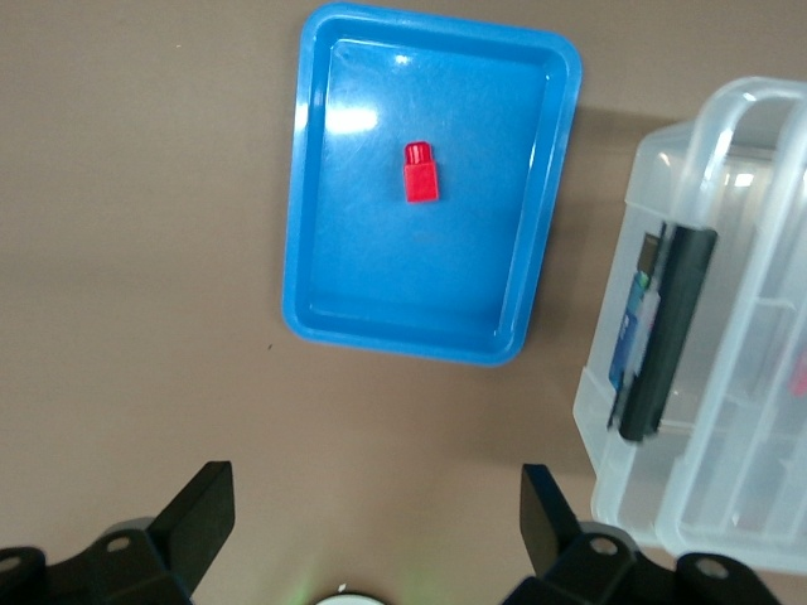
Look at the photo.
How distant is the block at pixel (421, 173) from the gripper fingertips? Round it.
15 in
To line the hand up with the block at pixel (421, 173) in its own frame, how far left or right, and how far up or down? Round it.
right: 1 in, up: 7 in
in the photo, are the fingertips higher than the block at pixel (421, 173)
no
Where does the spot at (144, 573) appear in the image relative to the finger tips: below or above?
below
